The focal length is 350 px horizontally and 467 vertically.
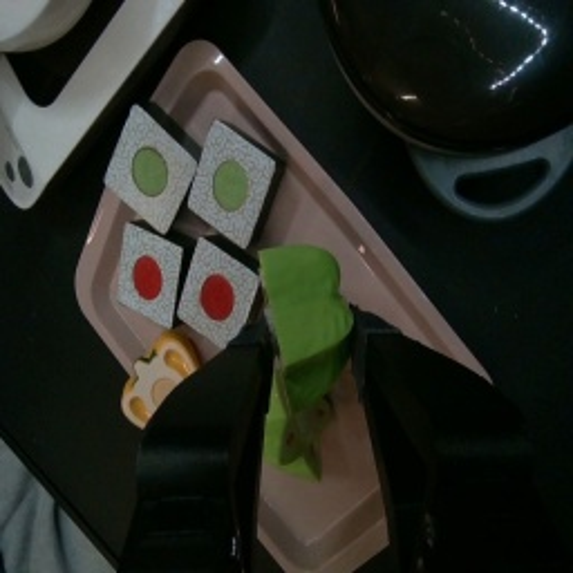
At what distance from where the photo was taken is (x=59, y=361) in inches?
9.61

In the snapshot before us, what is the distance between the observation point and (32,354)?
24.9 cm

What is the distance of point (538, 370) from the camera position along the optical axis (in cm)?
16.8

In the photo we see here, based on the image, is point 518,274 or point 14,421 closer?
point 518,274

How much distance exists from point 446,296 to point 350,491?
10.4 centimetres

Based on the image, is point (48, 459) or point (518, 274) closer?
point (518, 274)

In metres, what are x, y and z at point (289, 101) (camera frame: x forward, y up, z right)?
(0.177, 0.069, 0.001)

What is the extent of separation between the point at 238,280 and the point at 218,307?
16mm

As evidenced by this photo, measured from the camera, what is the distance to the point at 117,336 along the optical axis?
8.59 inches

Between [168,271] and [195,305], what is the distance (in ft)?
0.067

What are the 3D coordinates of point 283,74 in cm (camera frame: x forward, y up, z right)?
(17.6, 7.9, -0.3)

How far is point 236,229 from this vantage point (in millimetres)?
171

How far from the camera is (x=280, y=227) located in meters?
0.186

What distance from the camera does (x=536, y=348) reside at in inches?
6.58

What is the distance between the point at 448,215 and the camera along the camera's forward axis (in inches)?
6.60

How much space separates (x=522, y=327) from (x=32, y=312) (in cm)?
30.2
